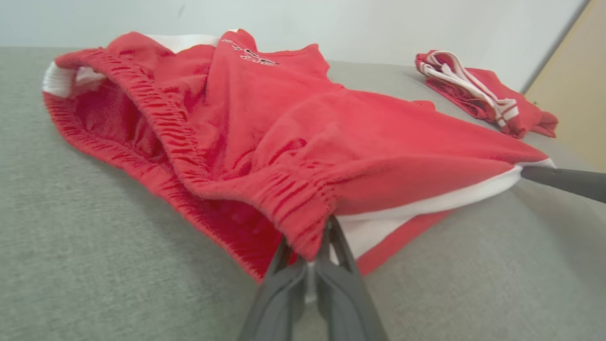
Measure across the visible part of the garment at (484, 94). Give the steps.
Actual size ≈ 20.7 cm
Edge pixels: (423, 53), (540, 133)
Size in pixels = √((540 - 423)² + (133 - 53)²) = 142 px
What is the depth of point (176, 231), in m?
0.161
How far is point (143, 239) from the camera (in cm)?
15.2
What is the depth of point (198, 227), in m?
0.152
